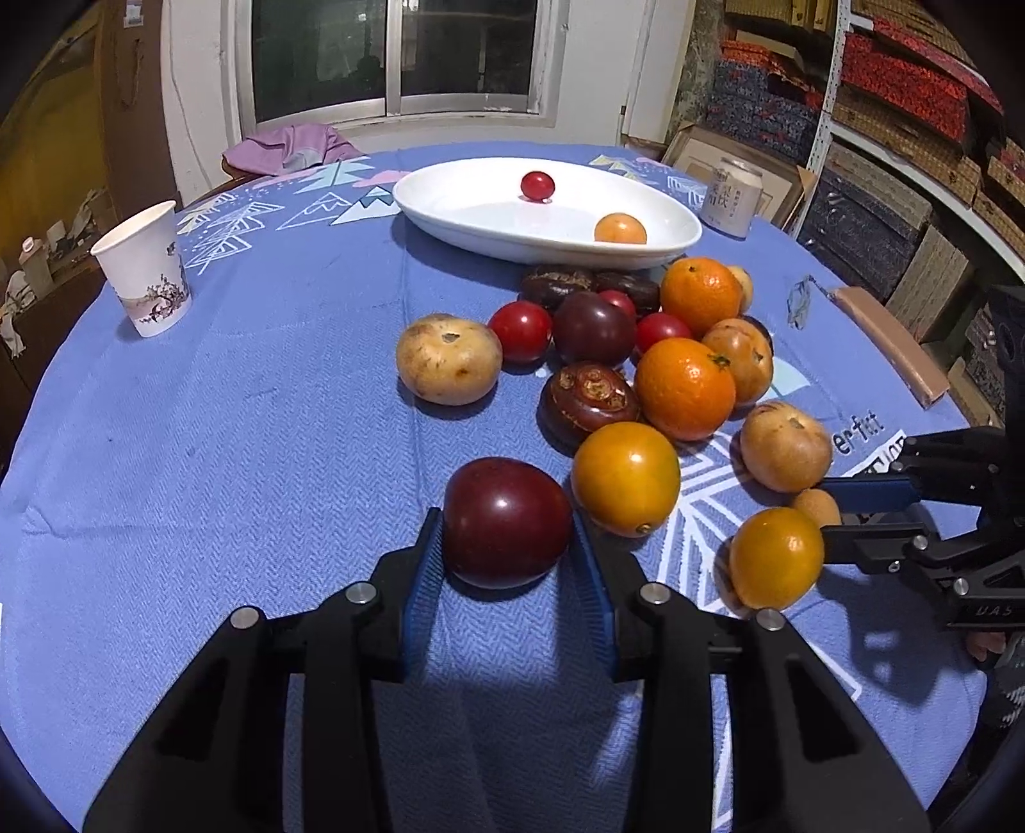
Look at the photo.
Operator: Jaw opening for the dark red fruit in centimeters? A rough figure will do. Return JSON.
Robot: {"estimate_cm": 4}
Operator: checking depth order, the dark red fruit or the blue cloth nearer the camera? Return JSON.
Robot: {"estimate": "dark red fruit"}
